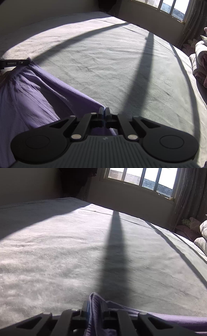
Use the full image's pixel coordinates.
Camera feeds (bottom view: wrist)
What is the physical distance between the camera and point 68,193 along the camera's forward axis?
2.045m

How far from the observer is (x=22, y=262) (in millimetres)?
209

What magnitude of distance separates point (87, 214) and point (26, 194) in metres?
1.178

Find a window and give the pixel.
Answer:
(144, 168)

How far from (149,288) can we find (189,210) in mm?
2408

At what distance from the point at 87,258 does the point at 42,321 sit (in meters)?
0.215

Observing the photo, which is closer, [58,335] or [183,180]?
[58,335]

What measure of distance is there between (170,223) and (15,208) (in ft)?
7.657

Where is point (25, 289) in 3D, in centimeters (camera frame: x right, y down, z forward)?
(-11.1, 5.0, 15.5)

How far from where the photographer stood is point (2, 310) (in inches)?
4.39

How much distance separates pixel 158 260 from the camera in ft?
1.294

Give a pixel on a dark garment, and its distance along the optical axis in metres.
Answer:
[78, 171], 1.878 metres

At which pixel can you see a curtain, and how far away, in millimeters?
[191,188], 1779 millimeters

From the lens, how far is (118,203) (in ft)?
7.853

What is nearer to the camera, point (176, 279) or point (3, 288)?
point (3, 288)

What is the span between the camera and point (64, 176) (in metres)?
1.894

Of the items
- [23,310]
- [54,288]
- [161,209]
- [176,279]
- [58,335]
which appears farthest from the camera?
[161,209]

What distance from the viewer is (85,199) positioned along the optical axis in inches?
94.98

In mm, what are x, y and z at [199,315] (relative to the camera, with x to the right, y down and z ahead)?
(210, 123, 200)

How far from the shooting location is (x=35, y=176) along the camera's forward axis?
1.413 m
